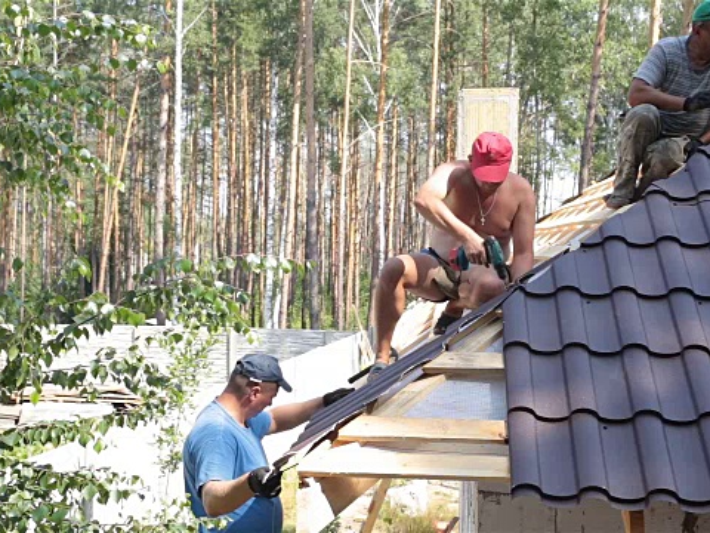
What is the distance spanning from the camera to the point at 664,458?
132 inches

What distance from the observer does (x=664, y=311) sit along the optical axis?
389 centimetres

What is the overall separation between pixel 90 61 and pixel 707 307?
2.60m

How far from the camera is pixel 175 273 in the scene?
15.4ft

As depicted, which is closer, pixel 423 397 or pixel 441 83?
pixel 423 397

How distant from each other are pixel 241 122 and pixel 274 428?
39043 millimetres

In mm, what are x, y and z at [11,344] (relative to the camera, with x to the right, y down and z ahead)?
(-1399, 316, 4328)

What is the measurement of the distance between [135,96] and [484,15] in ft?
43.6

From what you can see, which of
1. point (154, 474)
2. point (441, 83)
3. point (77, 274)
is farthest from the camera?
point (441, 83)

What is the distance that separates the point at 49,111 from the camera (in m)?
4.36

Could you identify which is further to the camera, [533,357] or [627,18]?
[627,18]

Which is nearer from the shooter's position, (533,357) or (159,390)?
(533,357)

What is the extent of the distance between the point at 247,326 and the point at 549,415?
1617mm

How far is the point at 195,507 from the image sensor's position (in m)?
5.16

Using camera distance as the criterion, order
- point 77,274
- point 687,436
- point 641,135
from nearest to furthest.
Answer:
point 687,436 → point 77,274 → point 641,135

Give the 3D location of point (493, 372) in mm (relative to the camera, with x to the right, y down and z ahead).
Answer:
(499, 381, 3825)

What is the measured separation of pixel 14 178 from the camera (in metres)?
4.26

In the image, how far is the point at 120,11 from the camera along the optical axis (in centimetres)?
3683

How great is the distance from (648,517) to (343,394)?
1520 mm

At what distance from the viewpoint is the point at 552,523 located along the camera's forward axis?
15.2 ft

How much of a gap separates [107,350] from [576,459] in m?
2.13

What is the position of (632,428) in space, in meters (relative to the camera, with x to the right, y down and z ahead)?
(0.91, 0.53, 3.46)

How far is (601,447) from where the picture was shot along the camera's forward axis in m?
3.42
